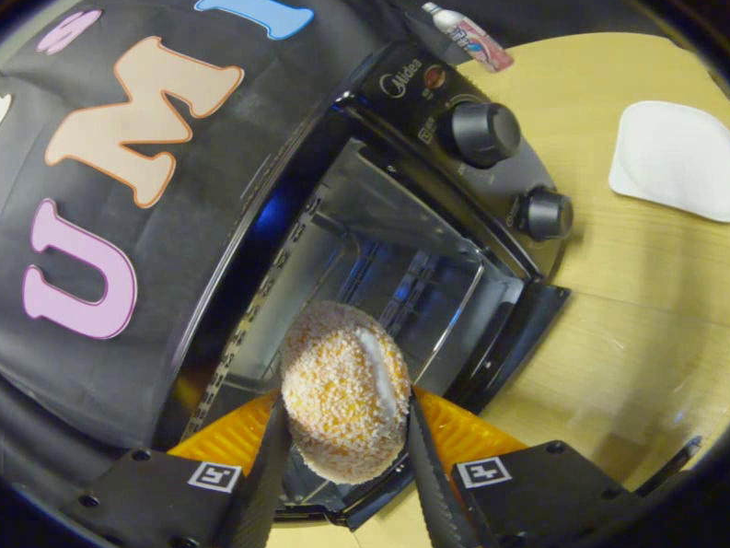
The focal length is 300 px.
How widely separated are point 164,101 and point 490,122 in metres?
0.59

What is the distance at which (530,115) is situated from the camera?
286 millimetres

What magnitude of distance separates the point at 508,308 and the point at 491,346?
0.03 meters

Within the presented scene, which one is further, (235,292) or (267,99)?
(267,99)

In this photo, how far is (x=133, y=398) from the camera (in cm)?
50.2

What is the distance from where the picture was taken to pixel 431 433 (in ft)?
0.29

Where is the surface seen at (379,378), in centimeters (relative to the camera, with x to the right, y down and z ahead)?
(0.6, 4.8, 11.5)

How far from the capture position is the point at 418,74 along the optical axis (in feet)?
0.32

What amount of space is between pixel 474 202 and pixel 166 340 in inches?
25.20

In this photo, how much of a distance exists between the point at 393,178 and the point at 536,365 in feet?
0.52

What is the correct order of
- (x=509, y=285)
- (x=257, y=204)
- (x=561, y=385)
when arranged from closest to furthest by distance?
(x=257, y=204) → (x=561, y=385) → (x=509, y=285)

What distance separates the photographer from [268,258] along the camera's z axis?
0.10 m

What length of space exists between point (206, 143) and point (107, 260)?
1.060 ft

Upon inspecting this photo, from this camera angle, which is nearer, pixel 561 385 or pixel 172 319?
pixel 561 385

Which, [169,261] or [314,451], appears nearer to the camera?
[314,451]

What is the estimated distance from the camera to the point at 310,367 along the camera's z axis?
11.4 cm

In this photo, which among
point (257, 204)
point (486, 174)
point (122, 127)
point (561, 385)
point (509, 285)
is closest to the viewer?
point (257, 204)

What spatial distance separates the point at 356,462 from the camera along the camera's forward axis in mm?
95

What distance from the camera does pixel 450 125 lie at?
0.11m

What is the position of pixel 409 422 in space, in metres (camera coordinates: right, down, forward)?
(0.019, 0.070, 0.110)

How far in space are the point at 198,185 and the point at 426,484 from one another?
584 millimetres

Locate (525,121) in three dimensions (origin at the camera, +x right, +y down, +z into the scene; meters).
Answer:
(0.202, -0.216, 0.289)

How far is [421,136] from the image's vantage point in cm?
10.4
